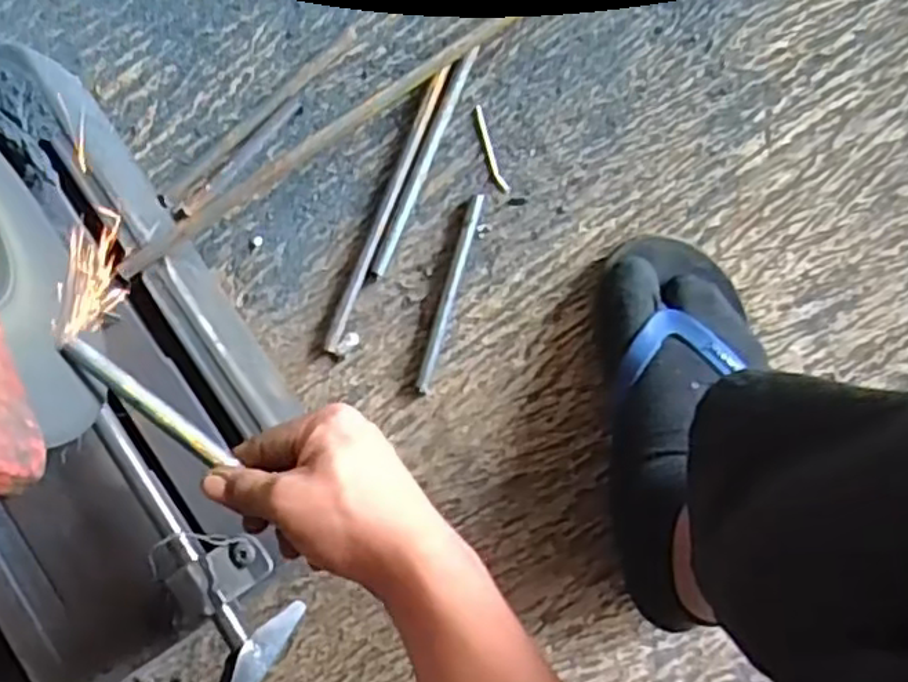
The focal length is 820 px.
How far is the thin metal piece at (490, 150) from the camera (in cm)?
62.2
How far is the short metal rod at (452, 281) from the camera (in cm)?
61.3
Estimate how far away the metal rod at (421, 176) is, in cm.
62.8
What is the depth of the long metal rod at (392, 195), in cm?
62.9
